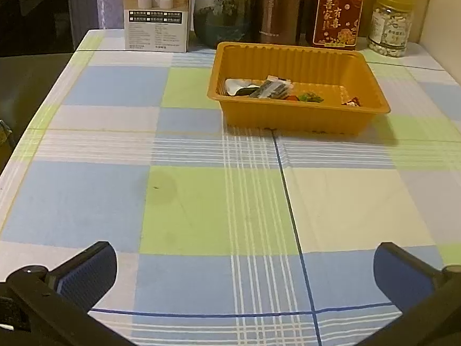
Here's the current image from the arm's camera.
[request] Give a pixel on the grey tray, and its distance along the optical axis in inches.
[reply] not in view
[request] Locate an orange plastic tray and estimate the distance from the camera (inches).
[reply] (352, 63), 28.0 inches
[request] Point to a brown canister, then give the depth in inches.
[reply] (280, 0), 31.0 inches
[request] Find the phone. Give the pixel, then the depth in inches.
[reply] no phone in this image
